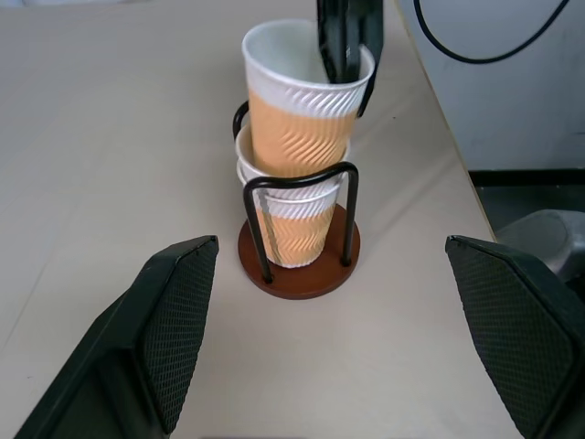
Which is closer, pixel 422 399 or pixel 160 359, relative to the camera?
pixel 160 359

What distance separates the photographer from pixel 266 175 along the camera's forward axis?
216 millimetres

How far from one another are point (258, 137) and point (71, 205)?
0.257 meters

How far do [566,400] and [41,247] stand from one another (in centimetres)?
39.1

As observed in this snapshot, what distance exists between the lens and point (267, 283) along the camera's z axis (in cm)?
28.5

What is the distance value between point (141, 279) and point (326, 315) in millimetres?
220

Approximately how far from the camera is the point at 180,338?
0.244 ft

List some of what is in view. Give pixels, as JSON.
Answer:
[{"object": "wire cup holder", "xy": [305, 284]}]

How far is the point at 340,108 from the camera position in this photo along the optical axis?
0.590 ft

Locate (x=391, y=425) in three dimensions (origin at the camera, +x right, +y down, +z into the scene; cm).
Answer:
(6.4, 13.2, 23.1)

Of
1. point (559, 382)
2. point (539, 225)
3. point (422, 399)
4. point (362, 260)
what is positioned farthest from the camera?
point (539, 225)

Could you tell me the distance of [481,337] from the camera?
0.085 meters

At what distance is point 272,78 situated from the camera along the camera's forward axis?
168mm

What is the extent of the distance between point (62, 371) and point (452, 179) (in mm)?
353

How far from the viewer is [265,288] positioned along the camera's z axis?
0.936 ft

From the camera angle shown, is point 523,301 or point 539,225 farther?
point 539,225

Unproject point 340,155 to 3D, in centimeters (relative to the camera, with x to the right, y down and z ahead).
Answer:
(2.8, -3.9, 21.3)

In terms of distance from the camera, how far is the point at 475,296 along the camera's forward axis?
88 mm
